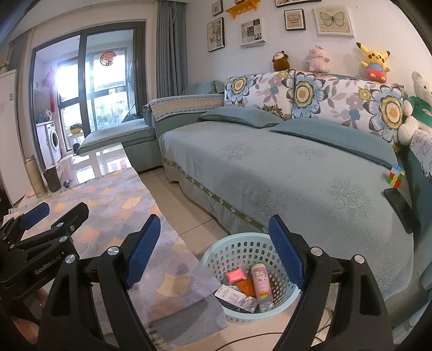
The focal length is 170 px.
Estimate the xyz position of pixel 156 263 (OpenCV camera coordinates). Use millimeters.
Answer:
(-100, 148, 238)

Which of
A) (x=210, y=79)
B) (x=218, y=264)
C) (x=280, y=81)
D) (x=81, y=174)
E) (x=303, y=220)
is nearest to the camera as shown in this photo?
(x=303, y=220)

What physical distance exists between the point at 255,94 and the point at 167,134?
2.242 feet

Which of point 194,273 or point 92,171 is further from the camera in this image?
point 92,171

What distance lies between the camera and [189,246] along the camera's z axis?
74.0cm

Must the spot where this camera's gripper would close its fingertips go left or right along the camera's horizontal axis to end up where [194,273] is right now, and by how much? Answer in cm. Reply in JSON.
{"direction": "left", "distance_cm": 3.4}

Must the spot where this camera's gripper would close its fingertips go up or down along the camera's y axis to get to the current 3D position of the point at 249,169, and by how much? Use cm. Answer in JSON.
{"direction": "up", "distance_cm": 5.7}

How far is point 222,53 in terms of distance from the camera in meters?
1.561

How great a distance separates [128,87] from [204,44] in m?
2.187

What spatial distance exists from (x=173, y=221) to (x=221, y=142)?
50.8 centimetres

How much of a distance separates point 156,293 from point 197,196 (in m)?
0.738

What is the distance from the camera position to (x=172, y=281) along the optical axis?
209 mm

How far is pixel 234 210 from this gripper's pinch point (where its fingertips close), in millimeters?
553

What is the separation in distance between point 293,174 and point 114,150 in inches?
38.48

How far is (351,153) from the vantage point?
51.4cm

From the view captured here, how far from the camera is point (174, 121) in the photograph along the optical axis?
47.56 inches

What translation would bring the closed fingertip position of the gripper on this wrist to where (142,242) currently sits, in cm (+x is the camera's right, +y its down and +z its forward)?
(-4.6, 0.4, -4.2)

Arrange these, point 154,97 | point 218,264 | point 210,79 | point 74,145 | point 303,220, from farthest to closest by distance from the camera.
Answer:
point 74,145, point 154,97, point 210,79, point 218,264, point 303,220

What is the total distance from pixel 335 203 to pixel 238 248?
0.320m

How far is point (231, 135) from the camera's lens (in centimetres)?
81.1

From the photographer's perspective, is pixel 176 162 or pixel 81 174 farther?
pixel 176 162

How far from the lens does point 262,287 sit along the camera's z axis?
39.4cm

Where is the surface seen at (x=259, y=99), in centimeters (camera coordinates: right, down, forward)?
(30.0, -52.4, 104.5)

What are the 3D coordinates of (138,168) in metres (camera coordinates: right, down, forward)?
(-0.695, -0.062, 1.380)

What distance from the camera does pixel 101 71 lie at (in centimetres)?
238.1

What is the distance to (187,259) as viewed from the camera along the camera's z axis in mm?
250

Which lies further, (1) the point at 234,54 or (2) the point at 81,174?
(1) the point at 234,54
